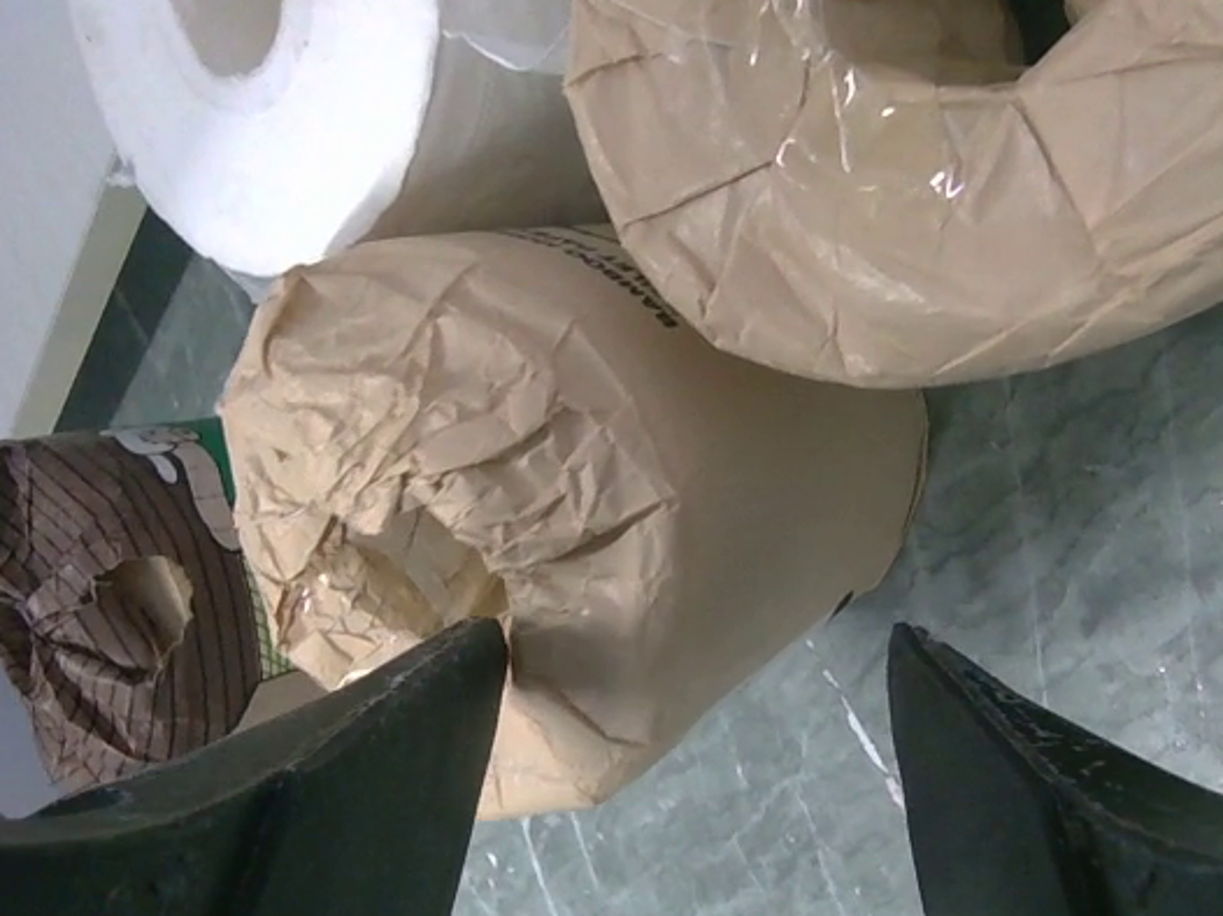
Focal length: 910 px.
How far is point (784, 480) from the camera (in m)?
0.15
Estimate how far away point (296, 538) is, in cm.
16.0
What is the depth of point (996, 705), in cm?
10.7
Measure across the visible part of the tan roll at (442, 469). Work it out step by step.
True size ≈ 10.7 cm
Edges: (237, 361), (783, 648)
Size in the image = √((783 − 237)² + (648 − 361)²) = 617 px
